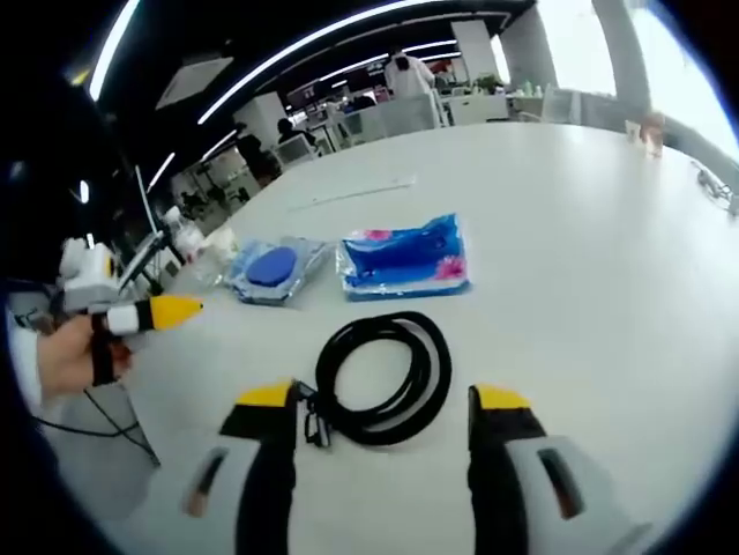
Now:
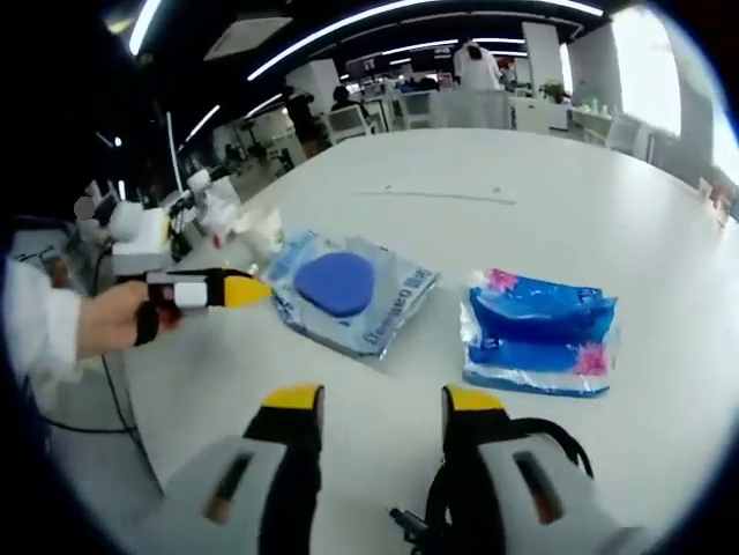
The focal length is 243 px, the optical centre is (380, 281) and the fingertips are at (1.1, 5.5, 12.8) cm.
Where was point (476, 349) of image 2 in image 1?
[353, 278]
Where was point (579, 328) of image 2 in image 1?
[435, 249]
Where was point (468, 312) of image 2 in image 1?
[343, 255]
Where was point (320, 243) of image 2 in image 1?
[263, 247]
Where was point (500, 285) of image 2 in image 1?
[377, 238]
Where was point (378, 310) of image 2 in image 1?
[295, 274]
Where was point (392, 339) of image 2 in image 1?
[297, 285]
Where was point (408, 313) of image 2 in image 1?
[308, 268]
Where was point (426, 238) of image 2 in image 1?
[335, 226]
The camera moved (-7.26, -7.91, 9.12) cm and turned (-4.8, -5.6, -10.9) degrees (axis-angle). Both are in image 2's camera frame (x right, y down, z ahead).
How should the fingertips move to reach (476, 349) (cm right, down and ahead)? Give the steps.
Same point in image 1: (353, 278)
Lens distortion: too large to triangulate
Depth by eye: about 16.7 cm
Right of the camera: about 7.2 cm
Down from the camera: about 5.1 cm
From the fingertips = (right, down, depth) - fingertips = (7.2, 5.1, 16.7) - (1.1, 5.5, 12.8) = (6.1, -0.4, 3.9) cm
Between the fingers? no
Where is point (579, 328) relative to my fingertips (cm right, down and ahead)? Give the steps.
Same point in image 1: (435, 249)
Lens distortion: too large to triangulate
Depth by eye: about 13.9 cm
Right of the camera: about 15.5 cm
Down from the camera: about 3.7 cm
From the fingertips = (right, down, depth) - fingertips = (15.5, 3.7, 13.9) - (1.1, 5.5, 12.8) = (14.4, -1.8, 1.1) cm
Between the fingers? no
